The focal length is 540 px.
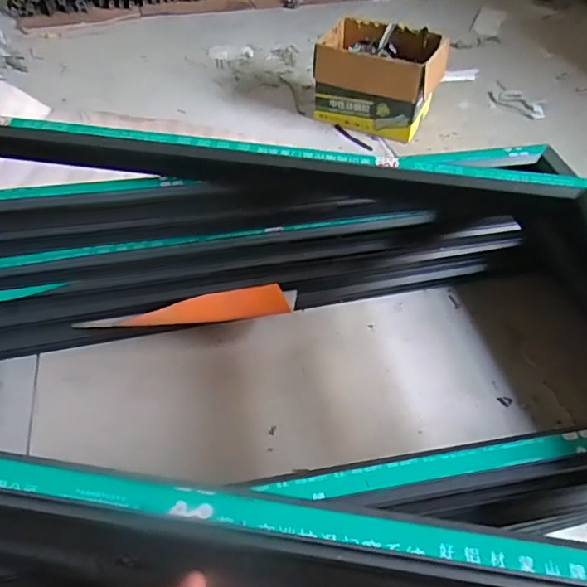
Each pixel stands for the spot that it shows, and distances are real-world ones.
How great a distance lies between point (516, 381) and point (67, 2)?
2260 mm

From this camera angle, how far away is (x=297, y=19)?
2325 millimetres

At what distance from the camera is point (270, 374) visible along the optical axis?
1022 millimetres

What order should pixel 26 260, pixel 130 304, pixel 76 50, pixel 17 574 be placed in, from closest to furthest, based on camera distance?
pixel 17 574 → pixel 26 260 → pixel 130 304 → pixel 76 50

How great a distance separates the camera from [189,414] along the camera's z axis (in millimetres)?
938

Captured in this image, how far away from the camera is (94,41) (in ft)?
6.774

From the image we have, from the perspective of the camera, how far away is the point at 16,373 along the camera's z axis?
3.383ft

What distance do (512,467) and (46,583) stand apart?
1.406 feet

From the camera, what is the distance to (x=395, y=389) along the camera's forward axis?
104.2cm

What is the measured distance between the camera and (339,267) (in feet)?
3.547

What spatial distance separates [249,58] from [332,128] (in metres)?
0.536

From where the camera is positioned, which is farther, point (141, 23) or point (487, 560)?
point (141, 23)

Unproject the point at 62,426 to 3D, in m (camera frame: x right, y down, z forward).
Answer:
(-0.412, 0.238, 0.959)

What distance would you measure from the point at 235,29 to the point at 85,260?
1.652 m

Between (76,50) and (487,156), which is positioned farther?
(76,50)

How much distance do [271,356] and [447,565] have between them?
67.7 centimetres

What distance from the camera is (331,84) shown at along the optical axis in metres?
1.634

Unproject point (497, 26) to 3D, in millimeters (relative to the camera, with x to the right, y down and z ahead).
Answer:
(895, -1171, 2351)

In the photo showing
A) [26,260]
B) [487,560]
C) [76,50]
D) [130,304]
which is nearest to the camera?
[487,560]

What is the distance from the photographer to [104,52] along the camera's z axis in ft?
6.545

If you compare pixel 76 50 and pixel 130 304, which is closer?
pixel 130 304

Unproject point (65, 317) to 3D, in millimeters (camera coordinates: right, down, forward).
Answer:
(-411, 43, 969)

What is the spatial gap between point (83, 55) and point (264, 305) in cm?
147.8
